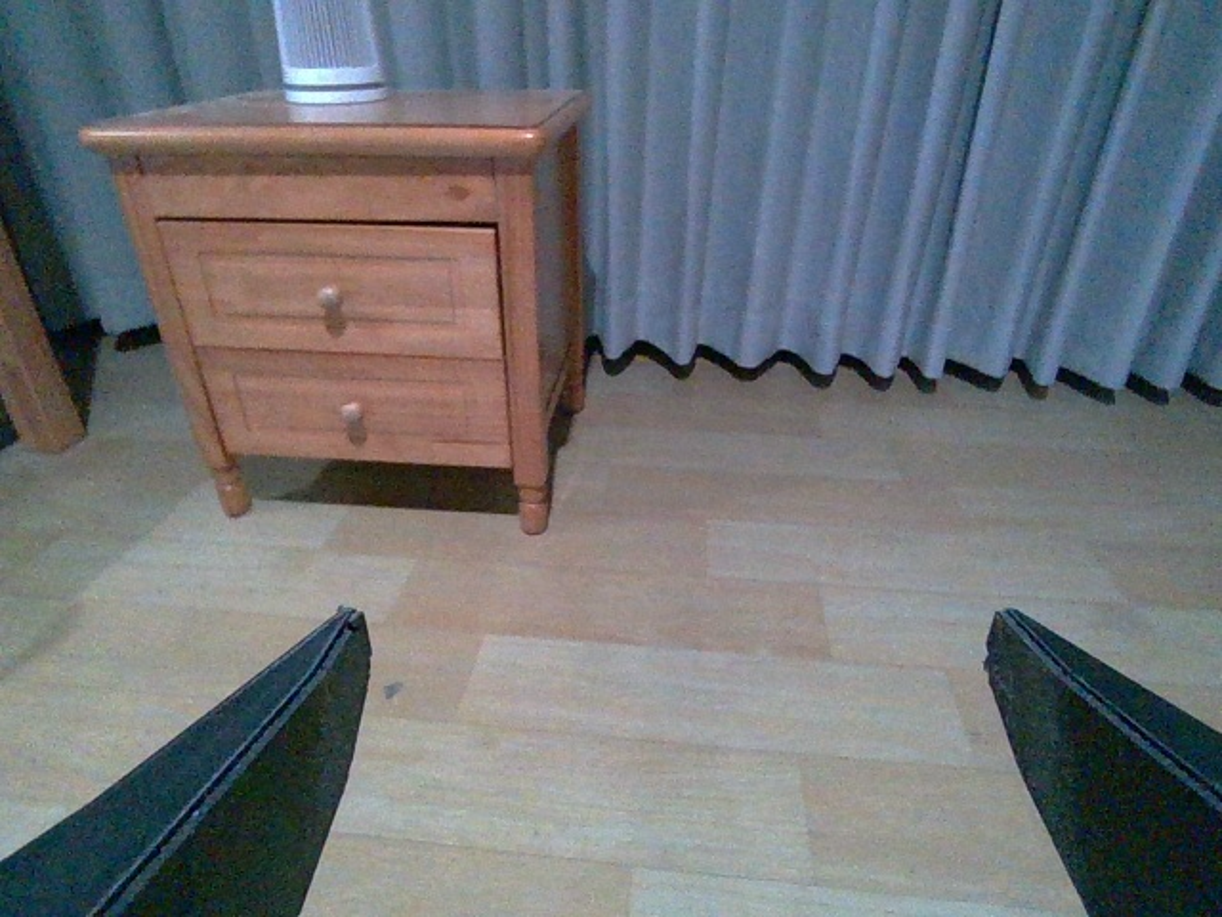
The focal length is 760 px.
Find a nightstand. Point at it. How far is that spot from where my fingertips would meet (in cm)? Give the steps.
Where the fingertips would meet: pixel (671, 638), depth ~ 10.0 cm
Nightstand: pixel (363, 268), depth ~ 80.2 cm
Forward = object depth - fingertip depth = 80.2 - 10.0 = 70.2 cm
Right of the fingertips ~ -27.0 cm
Down from the fingertips ~ -23.3 cm
Total distance = sqrt(forward**2 + right**2 + down**2) = sqrt(70.2**2 + (-27.0)**2 + (-23.3)**2) = 78.7 cm
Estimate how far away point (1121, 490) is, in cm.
107.9
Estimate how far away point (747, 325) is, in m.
1.29
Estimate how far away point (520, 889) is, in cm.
60.0
